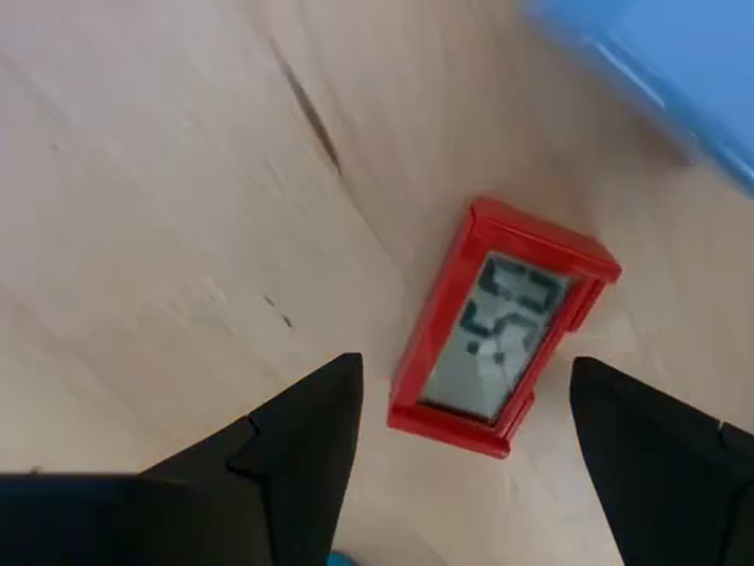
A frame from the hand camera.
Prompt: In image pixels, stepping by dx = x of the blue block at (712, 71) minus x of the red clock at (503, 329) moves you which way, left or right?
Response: Right

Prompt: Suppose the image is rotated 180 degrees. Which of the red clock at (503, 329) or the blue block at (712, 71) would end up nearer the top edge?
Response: The red clock

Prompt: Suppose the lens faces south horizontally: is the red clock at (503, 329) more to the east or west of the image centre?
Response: West

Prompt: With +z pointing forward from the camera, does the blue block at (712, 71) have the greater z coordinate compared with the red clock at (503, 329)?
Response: No

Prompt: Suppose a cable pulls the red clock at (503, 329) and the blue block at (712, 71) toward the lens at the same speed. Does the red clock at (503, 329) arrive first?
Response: No

